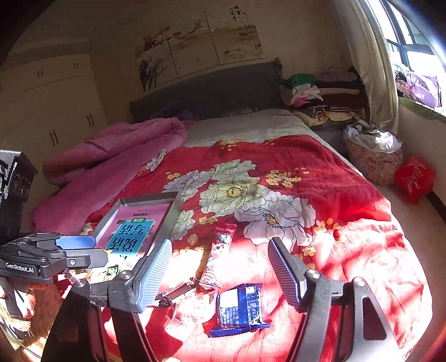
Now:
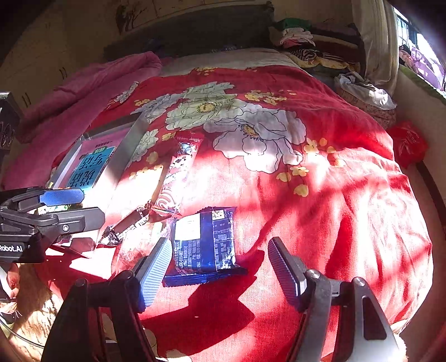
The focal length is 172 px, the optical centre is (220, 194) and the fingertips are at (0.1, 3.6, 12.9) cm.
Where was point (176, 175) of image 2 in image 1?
[216, 259]
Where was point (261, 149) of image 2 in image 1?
[280, 235]
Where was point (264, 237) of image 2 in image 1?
[281, 303]
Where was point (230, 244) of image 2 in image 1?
[258, 309]
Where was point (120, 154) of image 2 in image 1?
[163, 232]
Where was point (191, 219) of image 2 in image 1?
[231, 293]
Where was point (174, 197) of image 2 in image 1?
[216, 275]
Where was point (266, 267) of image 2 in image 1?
[282, 322]
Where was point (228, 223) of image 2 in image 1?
[257, 295]
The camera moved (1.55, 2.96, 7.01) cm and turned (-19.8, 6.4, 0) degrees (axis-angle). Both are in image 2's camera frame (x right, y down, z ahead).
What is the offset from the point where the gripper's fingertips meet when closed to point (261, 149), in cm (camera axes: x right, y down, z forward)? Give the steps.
In image 1: (280, 235)
Lens distortion: too large to triangulate
Estimated depth ≈ 20.5 cm
Right of the camera ≈ 5.1 cm
Down from the camera ≈ -5.7 cm
Offset = (right, down, depth) − fingertips = (5.1, -5.7, 20.5) − (0.1, 3.6, 12.9) = (5.0, -9.3, 7.6) cm
Between the fingers? no
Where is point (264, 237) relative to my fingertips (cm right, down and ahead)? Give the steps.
In image 1: (281, 303)
Lens distortion: too large to triangulate
Estimated depth ≈ 13.4 cm
Right of the camera ≈ 3.6 cm
Down from the camera ≈ 3.5 cm
Offset = (right, down, depth) − fingertips = (3.6, 3.5, 13.4) − (0.1, 3.6, 12.9) = (3.5, -0.1, 0.5) cm
Between the fingers? maybe
